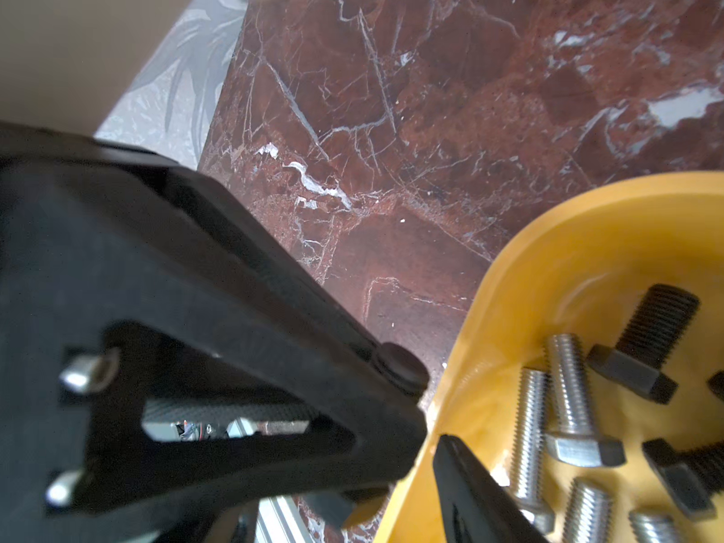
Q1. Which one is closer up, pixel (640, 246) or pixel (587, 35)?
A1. pixel (640, 246)

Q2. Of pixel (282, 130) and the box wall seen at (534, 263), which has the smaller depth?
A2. the box wall seen at (534, 263)

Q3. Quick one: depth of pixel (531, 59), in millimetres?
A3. 183 millimeters

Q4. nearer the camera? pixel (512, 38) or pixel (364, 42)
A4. pixel (512, 38)

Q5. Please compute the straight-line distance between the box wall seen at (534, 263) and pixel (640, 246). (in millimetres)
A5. 43 millimeters

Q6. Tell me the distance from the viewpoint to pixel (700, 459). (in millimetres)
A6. 115 millimeters

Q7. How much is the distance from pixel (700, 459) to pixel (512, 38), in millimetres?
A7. 211 millimeters

